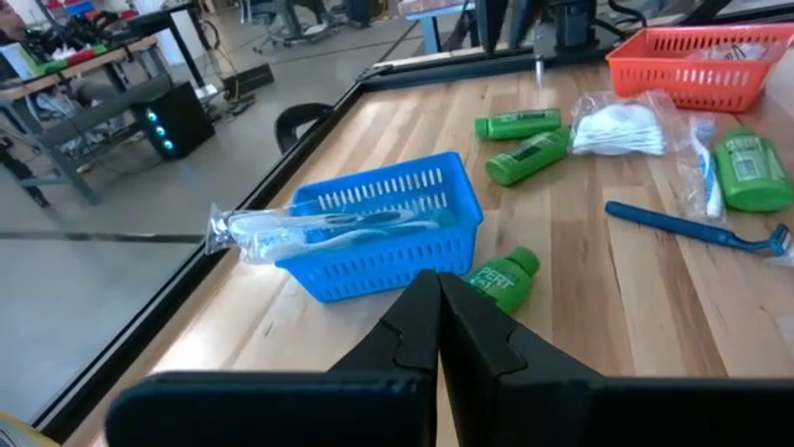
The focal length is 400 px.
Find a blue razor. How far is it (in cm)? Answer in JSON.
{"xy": [707, 234], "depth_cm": 28.3}
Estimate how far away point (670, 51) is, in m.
0.50
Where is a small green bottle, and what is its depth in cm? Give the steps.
Location: (500, 278)
Edge pixels: (491, 258), (527, 294)
Apparent span = sqrt((527 - 491)**2 + (294 - 258)**2) = 51 px
Physical span ~ 3.5 cm
Depth = focal length * physical span / apparent span = 400 * 3.5 / 51 = 27.5 cm
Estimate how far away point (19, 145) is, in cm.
308.1
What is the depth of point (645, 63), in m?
0.44
